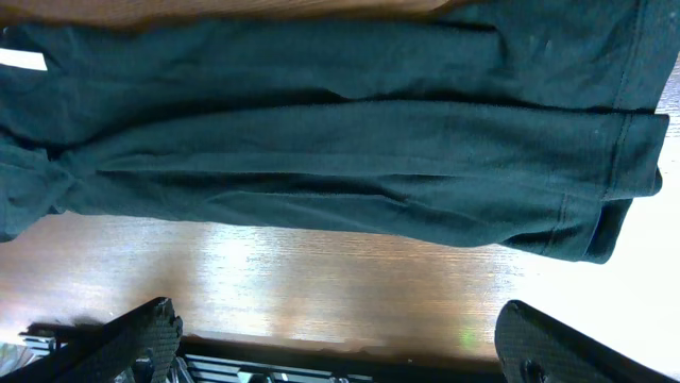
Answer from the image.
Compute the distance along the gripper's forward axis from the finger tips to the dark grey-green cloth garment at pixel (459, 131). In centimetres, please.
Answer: The dark grey-green cloth garment at pixel (459, 131) is 16 cm ahead.
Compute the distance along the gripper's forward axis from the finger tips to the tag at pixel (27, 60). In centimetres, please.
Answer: The tag at pixel (27, 60) is 25 cm ahead.
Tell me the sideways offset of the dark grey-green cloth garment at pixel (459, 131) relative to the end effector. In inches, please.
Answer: Something like 3 in right.
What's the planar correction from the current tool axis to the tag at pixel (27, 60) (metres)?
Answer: To center the tag at pixel (27, 60) on the tool axis, the gripper moves 0.28 m left and 0.05 m up.
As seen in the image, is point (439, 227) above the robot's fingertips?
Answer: Yes.
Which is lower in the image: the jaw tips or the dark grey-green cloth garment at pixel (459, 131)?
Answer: In the image, the jaw tips appear lower than the dark grey-green cloth garment at pixel (459, 131).
